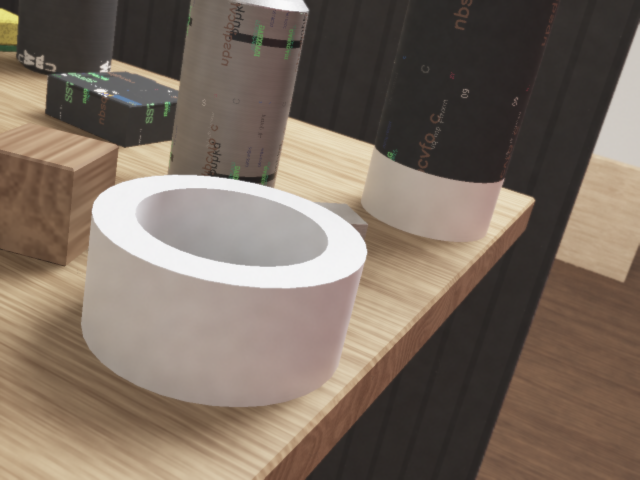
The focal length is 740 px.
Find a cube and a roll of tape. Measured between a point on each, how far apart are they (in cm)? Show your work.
Cube: pixel (51, 190), depth ≈ 31.8 cm
Roll of tape: pixel (213, 306), depth ≈ 24.5 cm
Offset in the image plane ≈ 9.1 cm
Depth offset = 31.8 − 24.5 = 7.3 cm
Distance = √(offset in the image plane² + depth offset²) = √(9.1² + 7.3²) = 11.7 cm
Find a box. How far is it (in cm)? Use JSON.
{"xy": [113, 106], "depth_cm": 50.0}
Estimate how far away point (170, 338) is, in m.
0.251
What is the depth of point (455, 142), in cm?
44.1
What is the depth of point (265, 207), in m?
0.327
